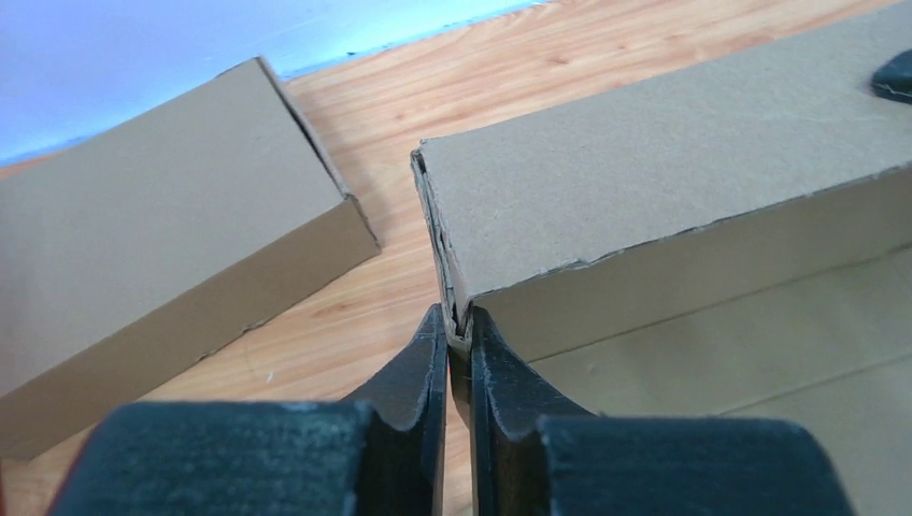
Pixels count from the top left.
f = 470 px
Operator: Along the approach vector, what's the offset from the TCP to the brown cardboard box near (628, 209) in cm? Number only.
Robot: 0.5
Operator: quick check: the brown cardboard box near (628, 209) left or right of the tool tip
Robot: right
